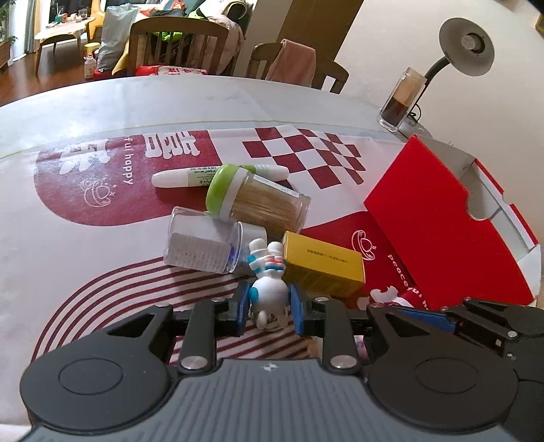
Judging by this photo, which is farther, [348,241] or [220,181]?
[348,241]

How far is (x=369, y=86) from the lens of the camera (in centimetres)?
90.7

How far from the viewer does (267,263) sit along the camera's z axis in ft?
0.483

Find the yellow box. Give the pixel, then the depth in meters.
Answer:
(323, 269), 0.183 meters

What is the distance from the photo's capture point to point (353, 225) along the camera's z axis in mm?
264

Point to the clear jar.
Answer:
(201,245)

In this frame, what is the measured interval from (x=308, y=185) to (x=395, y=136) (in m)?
0.417

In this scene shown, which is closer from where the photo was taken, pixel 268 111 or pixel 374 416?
pixel 374 416

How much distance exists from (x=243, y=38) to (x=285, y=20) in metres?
0.404

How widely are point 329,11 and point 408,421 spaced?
99.52 inches

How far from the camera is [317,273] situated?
0.596 ft

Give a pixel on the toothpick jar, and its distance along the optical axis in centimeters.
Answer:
(258,201), 19.5 centimeters

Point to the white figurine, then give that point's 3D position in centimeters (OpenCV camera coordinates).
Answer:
(269,289), at (0.1, 3.4, 13.4)

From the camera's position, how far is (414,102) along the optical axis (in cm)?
50.7

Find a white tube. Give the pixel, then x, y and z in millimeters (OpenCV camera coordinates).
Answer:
[184, 177], at (-76, -45, 219)

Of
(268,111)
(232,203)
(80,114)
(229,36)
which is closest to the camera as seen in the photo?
(232,203)

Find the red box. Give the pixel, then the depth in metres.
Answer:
(449,231), 0.198 metres

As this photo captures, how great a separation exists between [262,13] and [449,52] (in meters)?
1.706

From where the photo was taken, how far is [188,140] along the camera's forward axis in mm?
276

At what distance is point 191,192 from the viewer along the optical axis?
22.8 cm

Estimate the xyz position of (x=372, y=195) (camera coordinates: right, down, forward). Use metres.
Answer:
(0.122, -0.037, 0.280)

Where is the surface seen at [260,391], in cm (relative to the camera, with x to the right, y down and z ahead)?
(-0.2, 3.7, 4.9)

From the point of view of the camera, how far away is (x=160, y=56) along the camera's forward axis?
1.226 m
